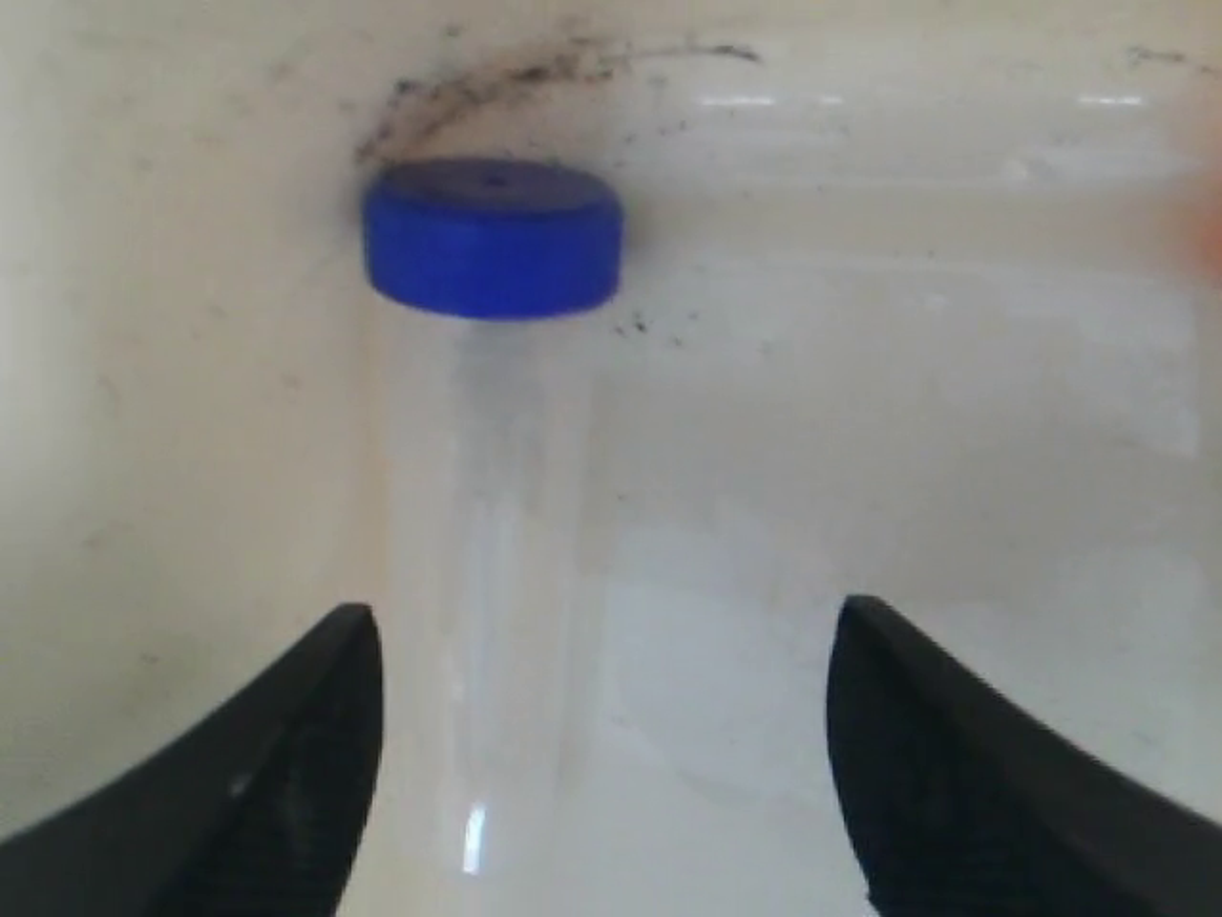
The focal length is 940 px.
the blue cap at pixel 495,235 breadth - 3.2 centimetres
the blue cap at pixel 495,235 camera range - 11.0 centimetres
